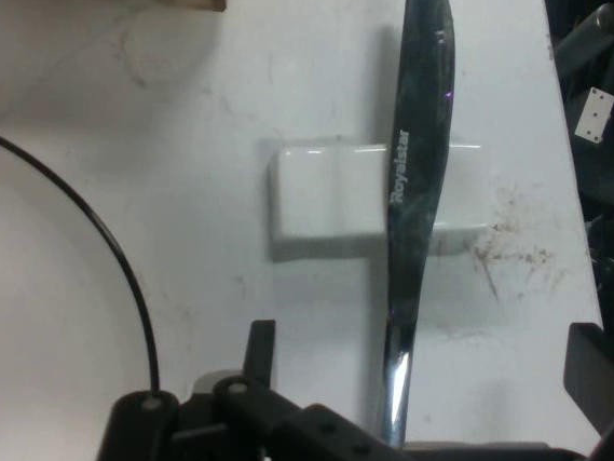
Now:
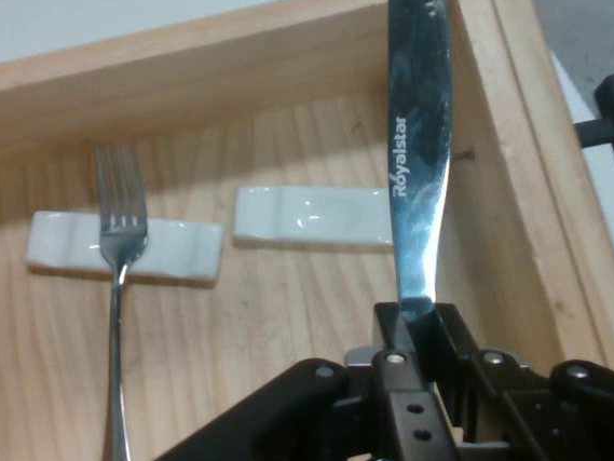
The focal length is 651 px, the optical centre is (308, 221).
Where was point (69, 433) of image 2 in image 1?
out of view
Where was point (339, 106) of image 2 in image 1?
out of view
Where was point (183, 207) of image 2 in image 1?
out of view
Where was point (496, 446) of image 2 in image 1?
on the gripper
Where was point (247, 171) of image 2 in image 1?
out of view
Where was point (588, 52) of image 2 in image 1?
out of view
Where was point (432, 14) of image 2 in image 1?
moved
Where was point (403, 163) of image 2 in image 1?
moved
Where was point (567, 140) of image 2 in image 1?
out of view
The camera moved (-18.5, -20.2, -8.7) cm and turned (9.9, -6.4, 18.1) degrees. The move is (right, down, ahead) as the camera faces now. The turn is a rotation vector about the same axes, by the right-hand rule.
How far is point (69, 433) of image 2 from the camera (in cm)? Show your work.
Same point in image 1: out of view, so can't triangulate
Estimated depth: about 37.9 cm
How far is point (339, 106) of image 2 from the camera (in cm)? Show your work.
Same point in image 1: out of view, so can't triangulate
Estimated depth: about 41.7 cm
